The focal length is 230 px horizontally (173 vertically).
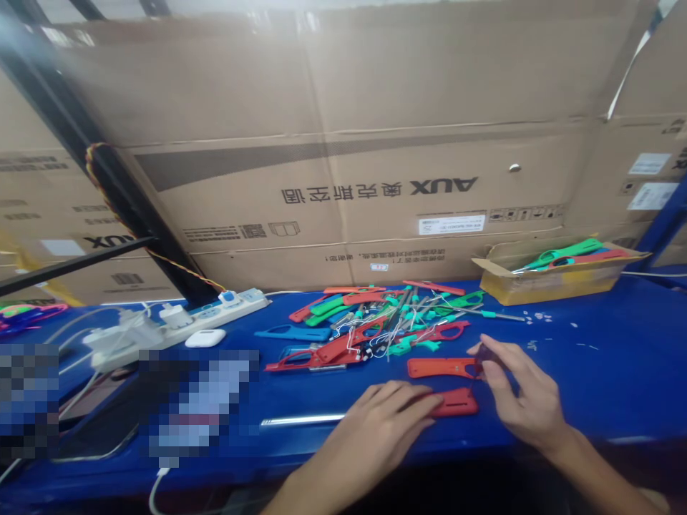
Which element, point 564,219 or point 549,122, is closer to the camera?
point 549,122

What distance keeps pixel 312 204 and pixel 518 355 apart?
1.486 ft

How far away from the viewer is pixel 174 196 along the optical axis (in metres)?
0.509

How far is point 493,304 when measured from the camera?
45.1cm

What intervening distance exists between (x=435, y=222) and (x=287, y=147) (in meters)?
0.337

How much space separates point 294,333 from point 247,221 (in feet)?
1.039

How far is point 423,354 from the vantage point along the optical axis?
36.3 centimetres

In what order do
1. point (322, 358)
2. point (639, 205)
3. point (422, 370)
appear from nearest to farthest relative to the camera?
1. point (422, 370)
2. point (322, 358)
3. point (639, 205)

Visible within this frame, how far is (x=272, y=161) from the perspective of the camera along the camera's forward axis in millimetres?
442

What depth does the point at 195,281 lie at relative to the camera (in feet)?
2.061

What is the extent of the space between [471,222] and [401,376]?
410 mm

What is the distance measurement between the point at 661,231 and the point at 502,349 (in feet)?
2.218

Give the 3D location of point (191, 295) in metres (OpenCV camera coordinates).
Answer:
(-0.366, 0.125, 0.644)

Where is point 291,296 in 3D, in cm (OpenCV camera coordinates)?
(-12.3, 13.0, 60.6)

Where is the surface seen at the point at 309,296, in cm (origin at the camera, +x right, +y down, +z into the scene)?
(-7.8, 12.8, 58.6)

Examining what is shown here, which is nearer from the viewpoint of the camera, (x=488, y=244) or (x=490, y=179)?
(x=490, y=179)

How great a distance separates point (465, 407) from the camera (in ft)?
0.867

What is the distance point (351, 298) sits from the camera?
1.674ft

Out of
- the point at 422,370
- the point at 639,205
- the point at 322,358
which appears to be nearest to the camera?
the point at 422,370

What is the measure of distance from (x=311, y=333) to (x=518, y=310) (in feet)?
1.394

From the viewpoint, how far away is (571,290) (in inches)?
16.07

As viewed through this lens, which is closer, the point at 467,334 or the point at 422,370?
the point at 422,370

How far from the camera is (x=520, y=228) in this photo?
45.8 centimetres
